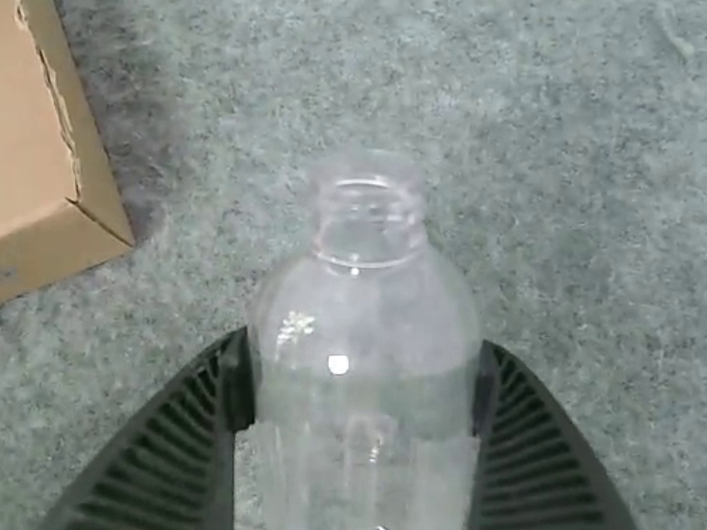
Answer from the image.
The depth of the surface at <146, 360> is 23.8 centimetres.
The camera's distance to the surface at <611, 207> comes out to 24.6 centimetres.
Measured from the camera, the surface at <445, 356> is 13.3 centimetres away.
By my estimate, the surface at <659, 224> is 24.4 centimetres from the camera.
In this image, the depth of the surface at <668, 258> is roughly 24.0 centimetres.
The camera is separated from the surface at <481, 9> by 27.2 centimetres.
